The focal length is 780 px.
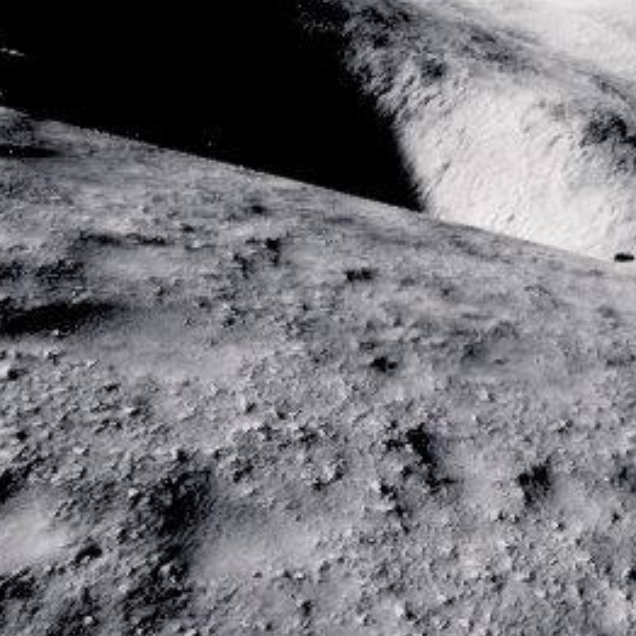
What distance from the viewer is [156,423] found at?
5.92m

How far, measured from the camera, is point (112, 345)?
6.80 metres

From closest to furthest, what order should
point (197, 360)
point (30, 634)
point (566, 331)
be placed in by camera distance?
1. point (30, 634)
2. point (197, 360)
3. point (566, 331)

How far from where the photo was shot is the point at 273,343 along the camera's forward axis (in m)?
7.55

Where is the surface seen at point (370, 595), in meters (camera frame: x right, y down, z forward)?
(0.31, 1.72, 4.66)

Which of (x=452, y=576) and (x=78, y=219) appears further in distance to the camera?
(x=78, y=219)

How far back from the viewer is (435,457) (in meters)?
6.37

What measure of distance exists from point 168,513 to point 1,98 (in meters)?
14.2

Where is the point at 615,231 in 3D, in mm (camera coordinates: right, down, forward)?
(28005, -8233, 72481)

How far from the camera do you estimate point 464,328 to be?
917 centimetres

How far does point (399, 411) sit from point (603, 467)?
6.65 ft

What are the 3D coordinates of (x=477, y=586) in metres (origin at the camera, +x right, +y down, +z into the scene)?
(1.05, 1.79, 4.95)

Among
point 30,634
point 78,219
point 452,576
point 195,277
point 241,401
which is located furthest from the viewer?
point 78,219

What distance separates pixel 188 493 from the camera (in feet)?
17.2

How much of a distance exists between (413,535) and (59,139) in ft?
26.2

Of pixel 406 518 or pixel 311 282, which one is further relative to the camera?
pixel 311 282

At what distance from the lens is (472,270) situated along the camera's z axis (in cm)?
1154

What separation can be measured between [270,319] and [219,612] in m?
4.03

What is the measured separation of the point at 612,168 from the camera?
79.7 metres

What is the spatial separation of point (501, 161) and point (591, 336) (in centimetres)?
7541

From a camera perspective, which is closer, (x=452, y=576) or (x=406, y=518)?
(x=452, y=576)

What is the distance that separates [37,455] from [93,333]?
1748 millimetres

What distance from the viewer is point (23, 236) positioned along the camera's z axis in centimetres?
827
